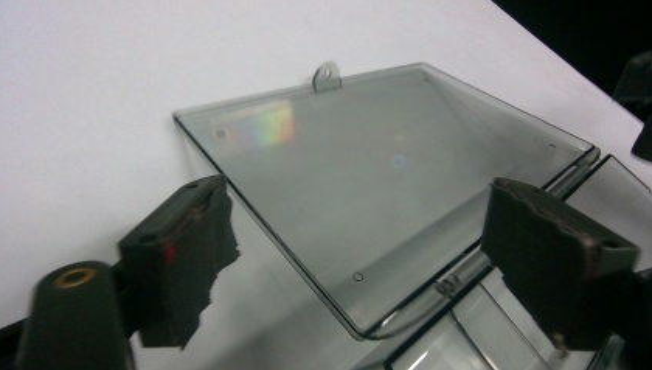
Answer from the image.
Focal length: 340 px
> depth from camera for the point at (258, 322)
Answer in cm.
11.9 centimetres.
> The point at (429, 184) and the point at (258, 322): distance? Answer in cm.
11.6 centimetres.
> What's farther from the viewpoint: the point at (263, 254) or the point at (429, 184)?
The point at (429, 184).
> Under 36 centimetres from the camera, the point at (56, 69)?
Yes.
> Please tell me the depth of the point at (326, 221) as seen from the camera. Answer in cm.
15.2 centimetres.
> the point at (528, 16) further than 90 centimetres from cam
No.
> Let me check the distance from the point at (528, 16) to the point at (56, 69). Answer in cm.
64.6 centimetres.
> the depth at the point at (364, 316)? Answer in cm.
13.2 centimetres.
